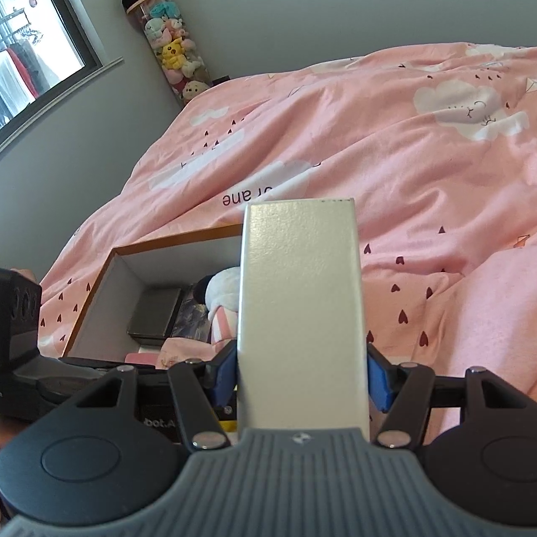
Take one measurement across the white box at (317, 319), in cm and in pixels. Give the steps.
Real span: about 4.8 cm
Edge pixels: (239, 319), (364, 319)
Apparent span = 364 - 239 = 125 px
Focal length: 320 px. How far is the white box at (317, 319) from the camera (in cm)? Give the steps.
Distance = focal length * real span / apparent span = 320 * 4.8 / 125 = 12.3 cm
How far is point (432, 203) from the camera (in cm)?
35.8
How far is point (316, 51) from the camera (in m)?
1.56
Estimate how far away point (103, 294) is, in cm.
34.6
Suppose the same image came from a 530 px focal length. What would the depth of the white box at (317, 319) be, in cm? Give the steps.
Distance = focal length * real span / apparent span = 530 * 4.8 / 125 = 20.4 cm
